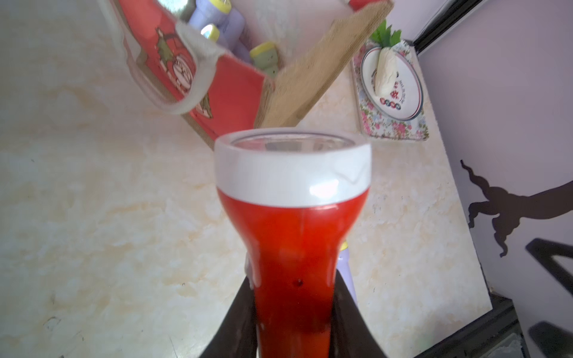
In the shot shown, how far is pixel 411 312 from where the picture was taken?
41.8cm

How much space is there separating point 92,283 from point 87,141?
7.24 inches

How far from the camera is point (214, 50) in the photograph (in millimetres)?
133

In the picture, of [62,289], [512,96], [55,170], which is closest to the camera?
[62,289]

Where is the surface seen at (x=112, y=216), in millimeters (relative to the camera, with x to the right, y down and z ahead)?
(-249, 59, 281)

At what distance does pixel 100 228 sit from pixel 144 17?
25.7 centimetres

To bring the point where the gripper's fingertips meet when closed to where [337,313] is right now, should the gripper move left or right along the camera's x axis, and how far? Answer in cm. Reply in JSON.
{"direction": "right", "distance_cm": 1.8}

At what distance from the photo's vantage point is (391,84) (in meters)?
0.474

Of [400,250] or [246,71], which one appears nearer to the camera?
[246,71]

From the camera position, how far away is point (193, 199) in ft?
1.056

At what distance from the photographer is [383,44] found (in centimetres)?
52.6

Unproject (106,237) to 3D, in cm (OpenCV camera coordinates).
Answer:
(-25.0, 8.5, 27.5)

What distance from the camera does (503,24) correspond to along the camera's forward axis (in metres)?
0.508

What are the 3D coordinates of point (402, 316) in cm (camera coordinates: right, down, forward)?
(23.2, 27.8, 40.8)

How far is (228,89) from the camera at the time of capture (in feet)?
0.597

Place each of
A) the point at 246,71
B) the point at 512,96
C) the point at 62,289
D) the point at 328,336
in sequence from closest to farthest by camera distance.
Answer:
the point at 328,336
the point at 246,71
the point at 62,289
the point at 512,96

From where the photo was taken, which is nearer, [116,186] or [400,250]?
[116,186]

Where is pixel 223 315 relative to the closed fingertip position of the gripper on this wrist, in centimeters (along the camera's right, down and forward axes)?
(-9.9, 15.3, 20.7)

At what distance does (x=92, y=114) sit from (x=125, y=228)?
0.550 ft

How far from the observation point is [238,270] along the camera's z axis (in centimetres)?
32.3

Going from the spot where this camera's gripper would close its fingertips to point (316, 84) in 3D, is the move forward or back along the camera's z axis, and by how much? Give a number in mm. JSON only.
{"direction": "forward", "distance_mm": 156}

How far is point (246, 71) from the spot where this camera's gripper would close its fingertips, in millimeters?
127

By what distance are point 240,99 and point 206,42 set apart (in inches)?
2.08

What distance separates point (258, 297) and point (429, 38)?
886 millimetres

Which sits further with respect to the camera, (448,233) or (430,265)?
(448,233)

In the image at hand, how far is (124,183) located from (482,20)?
2.973 ft

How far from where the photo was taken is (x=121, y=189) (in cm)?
29.1
